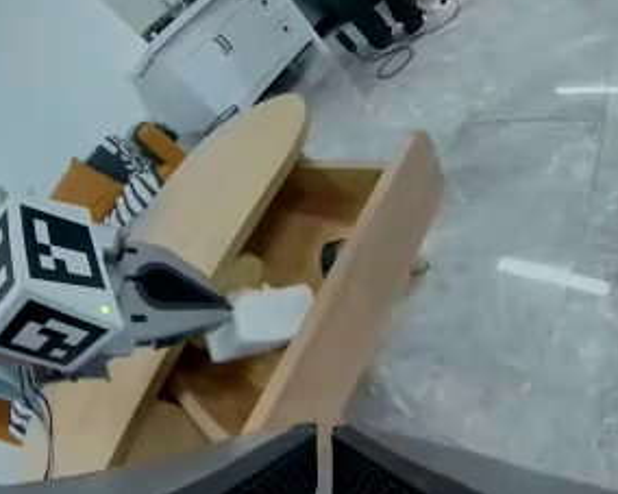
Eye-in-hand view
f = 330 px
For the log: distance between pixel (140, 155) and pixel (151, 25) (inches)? 46.6 inches
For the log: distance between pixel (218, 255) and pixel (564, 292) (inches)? 22.6 inches
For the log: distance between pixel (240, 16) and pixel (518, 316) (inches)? 81.8 inches
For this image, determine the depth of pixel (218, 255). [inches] 14.5 inches
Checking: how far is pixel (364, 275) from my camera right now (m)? 0.311 meters
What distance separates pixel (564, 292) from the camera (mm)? 490 millimeters
